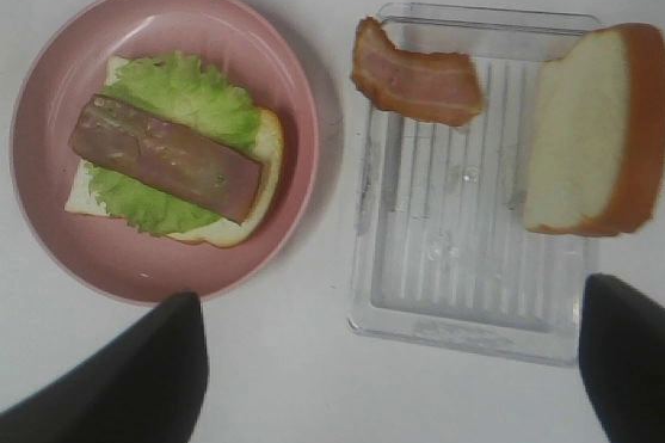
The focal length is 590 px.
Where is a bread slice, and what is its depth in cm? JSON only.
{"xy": [603, 104], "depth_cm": 26.9}
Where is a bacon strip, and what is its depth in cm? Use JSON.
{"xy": [423, 86], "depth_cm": 39.0}
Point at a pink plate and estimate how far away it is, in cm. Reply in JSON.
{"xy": [149, 19], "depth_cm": 41.3}
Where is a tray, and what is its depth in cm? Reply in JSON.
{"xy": [449, 270], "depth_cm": 38.5}
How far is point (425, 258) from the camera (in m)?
0.388
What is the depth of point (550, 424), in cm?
37.0
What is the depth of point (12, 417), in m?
0.076
